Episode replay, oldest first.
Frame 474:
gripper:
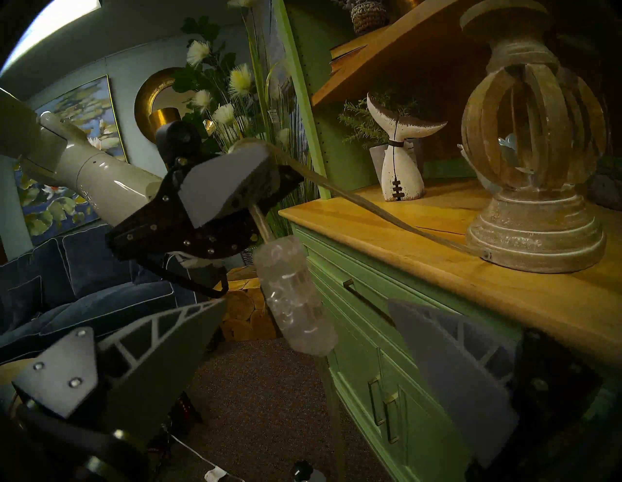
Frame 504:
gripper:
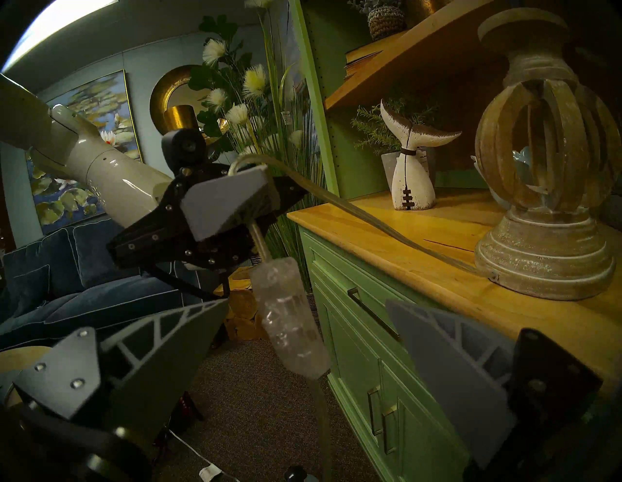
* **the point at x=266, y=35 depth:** 84.5 cm.
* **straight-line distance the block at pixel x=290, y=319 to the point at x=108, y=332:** 170.1 cm.
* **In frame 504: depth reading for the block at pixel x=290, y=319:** 11.1 cm.
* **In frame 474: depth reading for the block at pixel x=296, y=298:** 11.5 cm.
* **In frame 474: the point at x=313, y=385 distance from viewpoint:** 101.4 cm.
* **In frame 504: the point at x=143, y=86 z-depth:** 175.7 cm.
